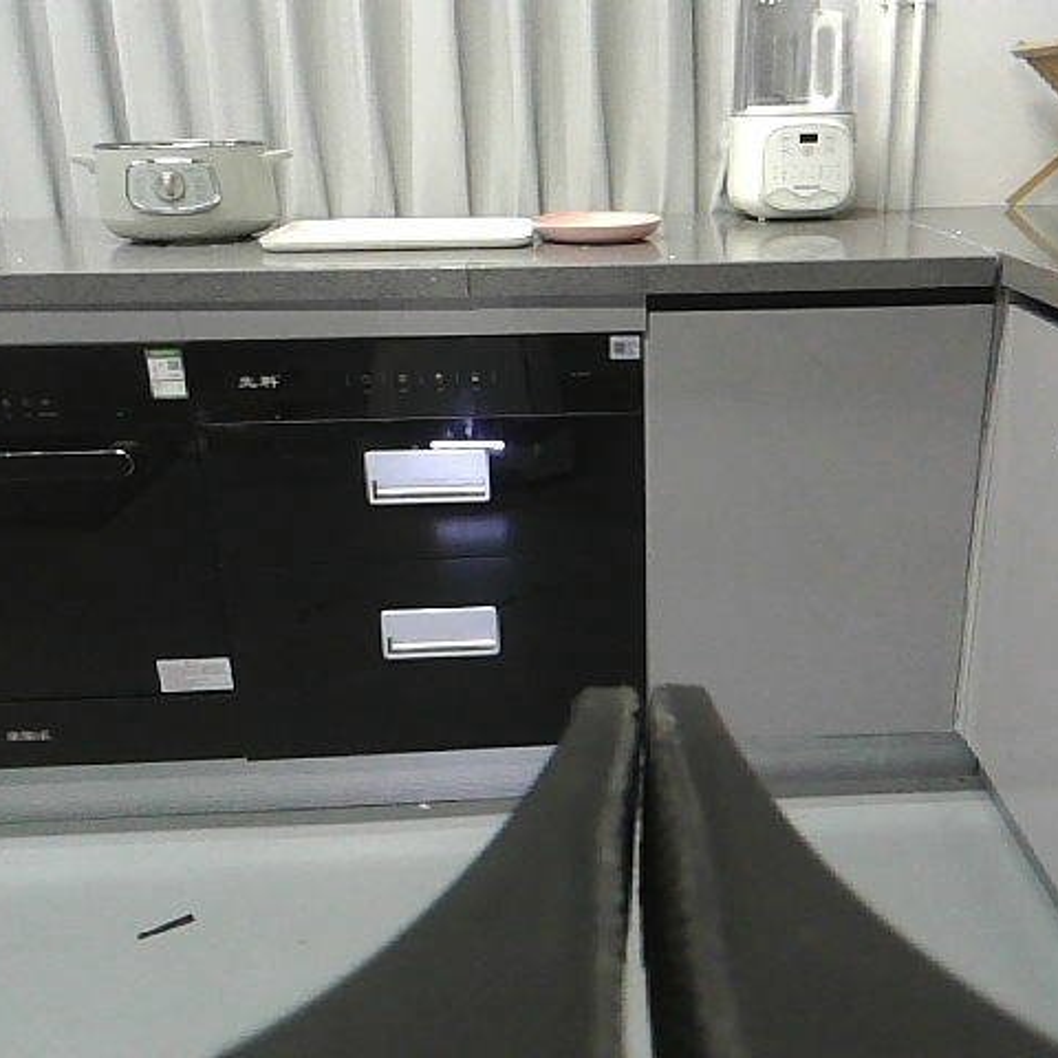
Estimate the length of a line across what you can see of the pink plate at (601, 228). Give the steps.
Physical size ≈ 17.1 cm
Edges: (536, 228), (655, 228)
Size in the image = 655 - 536 = 119 px
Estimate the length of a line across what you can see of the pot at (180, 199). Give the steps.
Physical size ≈ 13.5 cm
Edges: (180, 142), (180, 241)
Size in the image = 241 - 142 = 99 px
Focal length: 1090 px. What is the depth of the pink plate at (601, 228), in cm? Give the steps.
Depth = focal length × physical size / size in the image = 1090 × 17.1 / 119 = 156.6 cm
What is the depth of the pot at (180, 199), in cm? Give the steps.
Depth = focal length × physical size / size in the image = 1090 × 13.5 / 99 = 148.6 cm
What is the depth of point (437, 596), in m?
1.551
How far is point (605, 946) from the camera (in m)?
0.071
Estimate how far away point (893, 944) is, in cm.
7.5
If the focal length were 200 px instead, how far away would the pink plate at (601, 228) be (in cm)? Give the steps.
Depth = focal length × physical size / size in the image = 200 × 17.1 / 119 = 28.7 cm
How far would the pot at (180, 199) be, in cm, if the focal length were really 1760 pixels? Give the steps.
Depth = focal length × physical size / size in the image = 1760 × 13.5 / 99 = 240.0 cm
